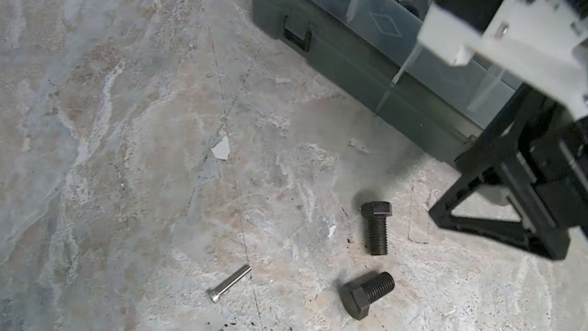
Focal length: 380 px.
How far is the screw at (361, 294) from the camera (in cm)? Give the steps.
Actual size ≈ 4.1 cm
Opposite edges: (347, 309), (384, 272)
Size in pixels = √((384 − 347)² + (309 − 272)²) = 52 px
Distance from the camera = focal length × actual size / size in pixels = 380 × 4.1 / 52 = 30.0 cm
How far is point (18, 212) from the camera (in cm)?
27.3
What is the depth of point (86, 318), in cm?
26.2
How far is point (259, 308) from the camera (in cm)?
28.7
